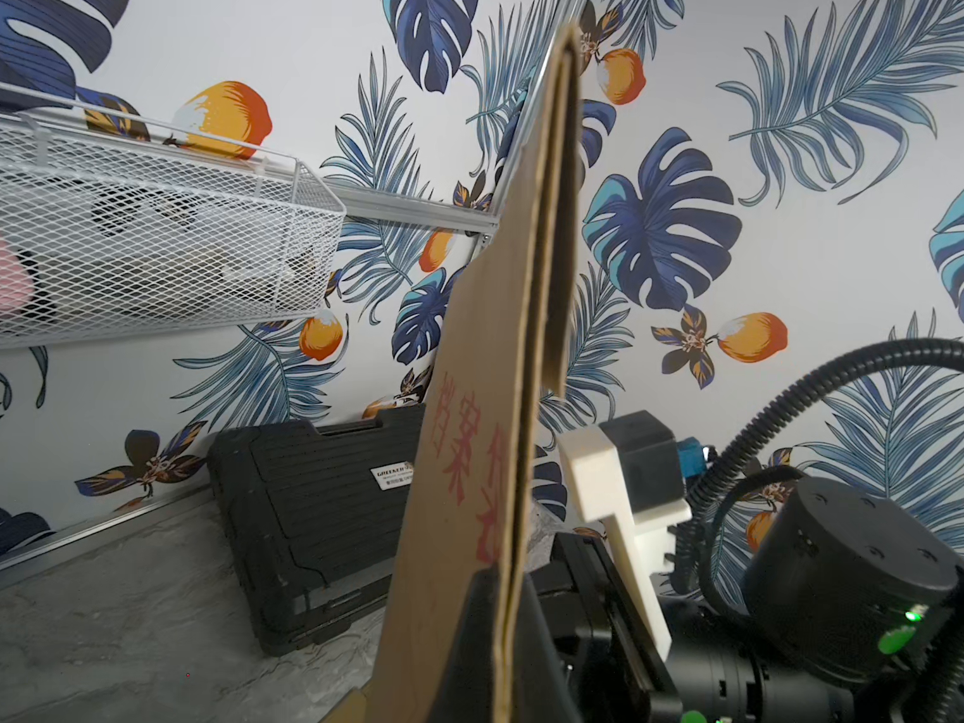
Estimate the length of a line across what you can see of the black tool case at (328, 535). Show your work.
Physical size ≈ 26.3 cm
Opposite edges: (314, 426), (342, 632)
Size in pixels = √((342 − 314)² + (632 − 426)²) = 208 px
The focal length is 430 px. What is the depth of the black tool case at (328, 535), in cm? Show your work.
Depth = focal length × physical size ÷ size in pixels = 430 × 26.3 ÷ 208 = 54.4 cm
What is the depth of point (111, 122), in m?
0.339
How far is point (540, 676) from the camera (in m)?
0.064
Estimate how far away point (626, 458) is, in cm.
16.0
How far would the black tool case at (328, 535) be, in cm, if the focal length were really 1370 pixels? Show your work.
Depth = focal length × physical size ÷ size in pixels = 1370 × 26.3 ÷ 208 = 173.2 cm
